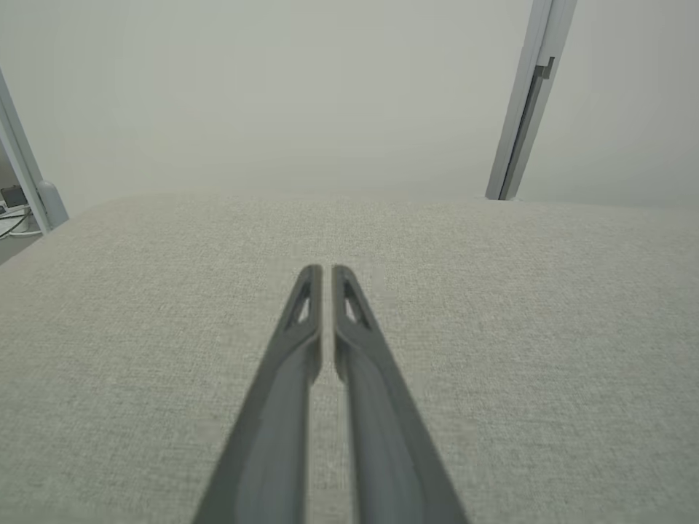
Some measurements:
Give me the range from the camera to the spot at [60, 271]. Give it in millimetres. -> About 302 millimeters
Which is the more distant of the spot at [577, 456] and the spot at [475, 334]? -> The spot at [475, 334]
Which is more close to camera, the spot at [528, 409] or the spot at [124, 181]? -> The spot at [528, 409]
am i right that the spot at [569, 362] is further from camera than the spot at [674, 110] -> No
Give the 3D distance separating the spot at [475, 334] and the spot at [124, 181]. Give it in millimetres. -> About 840 millimeters
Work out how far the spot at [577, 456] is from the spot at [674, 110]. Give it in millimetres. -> About 760 millimeters
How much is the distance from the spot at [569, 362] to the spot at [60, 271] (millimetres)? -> About 405 millimeters
